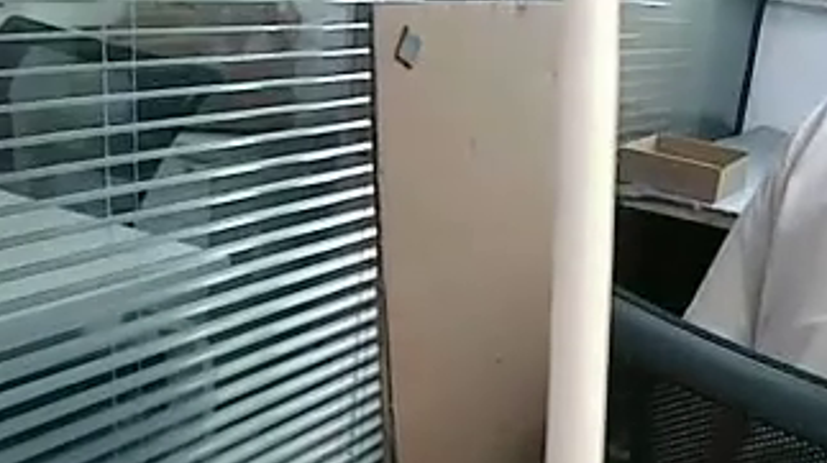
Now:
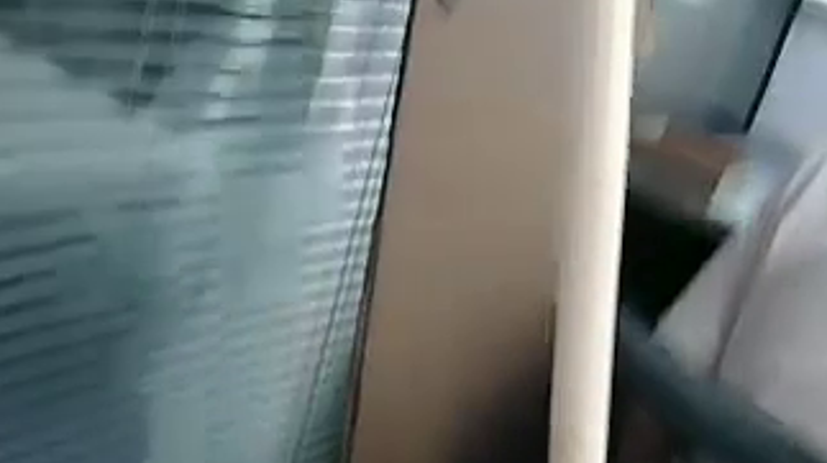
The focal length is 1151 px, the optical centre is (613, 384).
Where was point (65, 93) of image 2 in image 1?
[46, 219]
